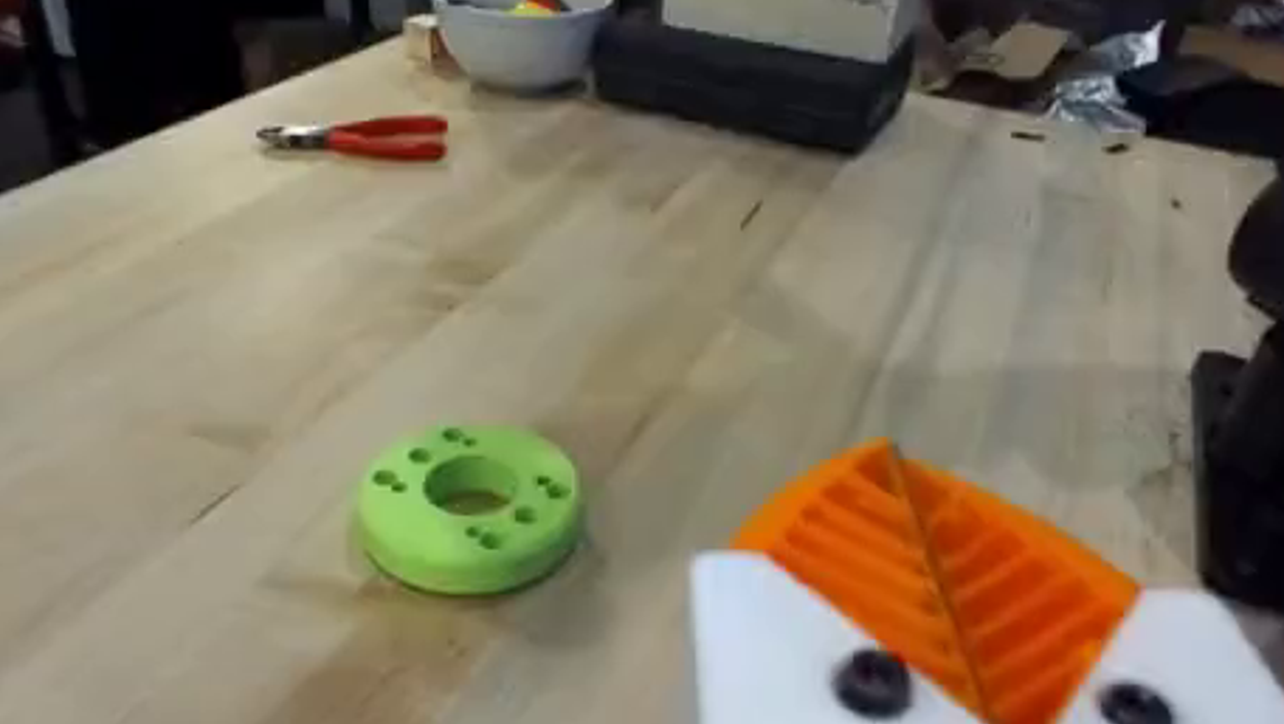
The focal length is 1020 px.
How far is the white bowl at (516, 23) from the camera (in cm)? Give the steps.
Physical span ~ 12.6 cm
Edge pixels: (438, 25), (596, 33)
Apparent span = sqrt((596 - 438)**2 + (33 - 25)**2) = 158 px
Depth = focal length * physical span / apparent span = 1020 * 12.6 / 158 = 81.3 cm
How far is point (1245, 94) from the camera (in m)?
1.423
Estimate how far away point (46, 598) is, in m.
0.373
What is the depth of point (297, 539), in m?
0.408
